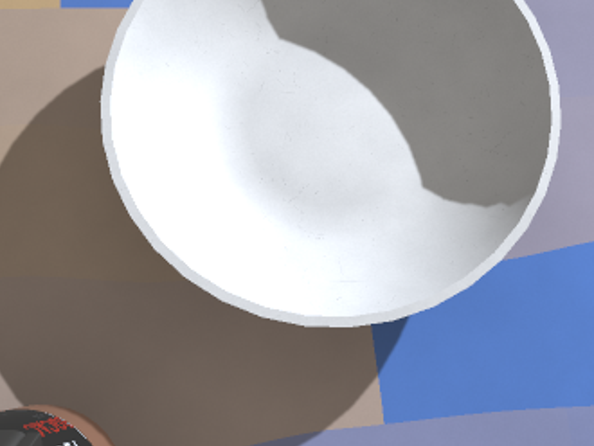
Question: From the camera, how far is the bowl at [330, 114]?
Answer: 211 millimeters.

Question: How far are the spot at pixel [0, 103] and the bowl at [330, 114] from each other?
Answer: 119 millimeters.

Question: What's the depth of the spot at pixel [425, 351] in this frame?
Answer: 196 millimeters.

